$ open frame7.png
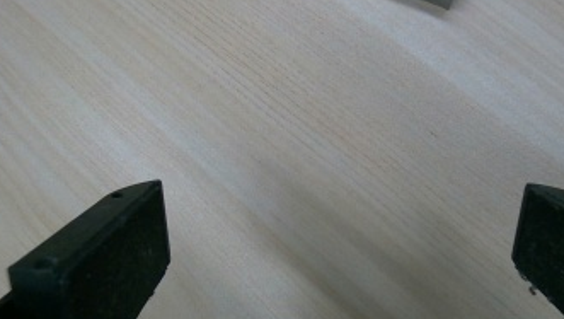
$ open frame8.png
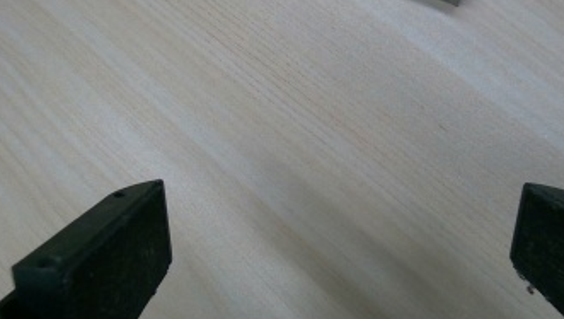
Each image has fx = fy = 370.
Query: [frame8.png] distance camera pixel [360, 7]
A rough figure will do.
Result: 14cm
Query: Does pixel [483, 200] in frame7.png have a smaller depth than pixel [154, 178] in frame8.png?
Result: yep
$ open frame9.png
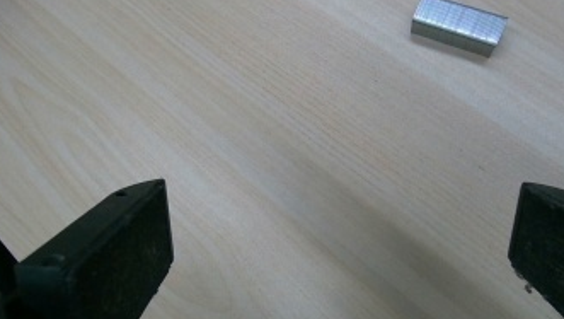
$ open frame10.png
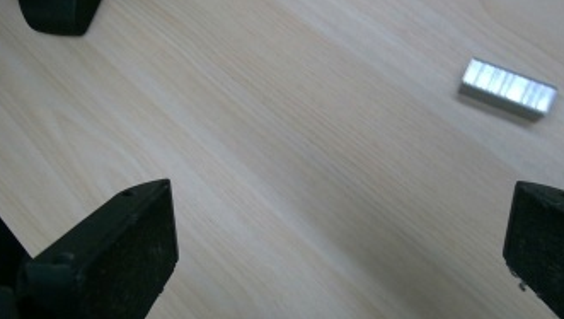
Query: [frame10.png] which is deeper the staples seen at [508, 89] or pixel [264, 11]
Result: pixel [264, 11]
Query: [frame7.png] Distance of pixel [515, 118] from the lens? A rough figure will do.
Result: 12cm
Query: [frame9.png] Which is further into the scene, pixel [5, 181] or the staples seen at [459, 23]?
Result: pixel [5, 181]
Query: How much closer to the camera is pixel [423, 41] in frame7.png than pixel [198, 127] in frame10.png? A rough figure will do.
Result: 6cm
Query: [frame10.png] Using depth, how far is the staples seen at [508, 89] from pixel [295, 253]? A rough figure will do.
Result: 11cm
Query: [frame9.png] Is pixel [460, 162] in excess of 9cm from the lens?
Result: yep
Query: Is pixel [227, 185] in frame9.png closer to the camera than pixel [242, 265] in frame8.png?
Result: nope
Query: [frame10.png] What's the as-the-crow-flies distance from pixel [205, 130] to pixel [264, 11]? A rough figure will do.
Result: 7cm
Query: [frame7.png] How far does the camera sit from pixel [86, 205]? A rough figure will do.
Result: 15cm
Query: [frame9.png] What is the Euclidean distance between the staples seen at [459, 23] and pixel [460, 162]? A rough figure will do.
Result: 5cm
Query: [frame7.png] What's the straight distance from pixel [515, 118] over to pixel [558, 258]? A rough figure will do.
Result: 6cm
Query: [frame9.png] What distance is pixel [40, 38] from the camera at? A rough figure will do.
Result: 22cm
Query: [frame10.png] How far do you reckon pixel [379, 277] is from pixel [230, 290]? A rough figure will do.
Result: 7cm
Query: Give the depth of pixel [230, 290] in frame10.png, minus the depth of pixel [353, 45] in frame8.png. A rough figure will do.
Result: 3cm
